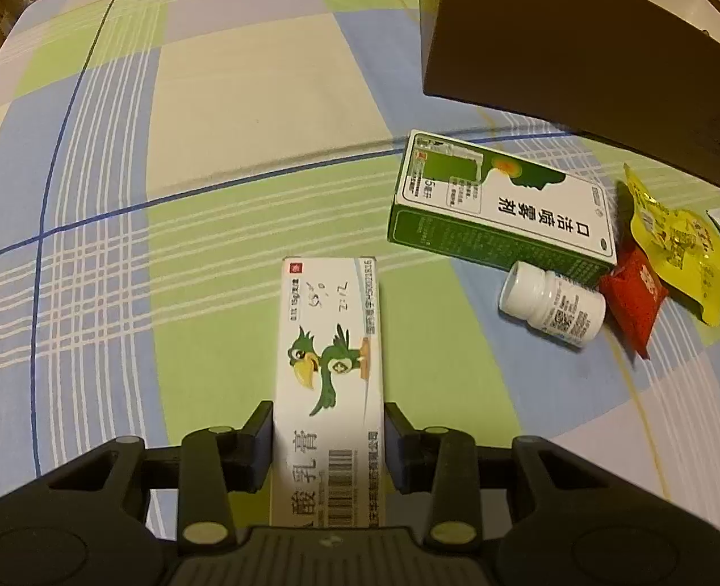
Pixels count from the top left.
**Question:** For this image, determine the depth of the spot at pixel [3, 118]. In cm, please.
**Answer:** 24

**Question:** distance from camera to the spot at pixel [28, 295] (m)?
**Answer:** 0.18

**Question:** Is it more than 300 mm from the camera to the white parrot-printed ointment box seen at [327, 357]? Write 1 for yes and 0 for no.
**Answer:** 0

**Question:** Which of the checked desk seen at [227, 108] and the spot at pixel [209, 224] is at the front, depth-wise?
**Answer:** spot at pixel [209, 224]

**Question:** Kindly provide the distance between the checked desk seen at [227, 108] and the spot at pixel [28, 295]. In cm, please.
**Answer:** 17

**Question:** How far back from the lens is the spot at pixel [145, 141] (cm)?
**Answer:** 23

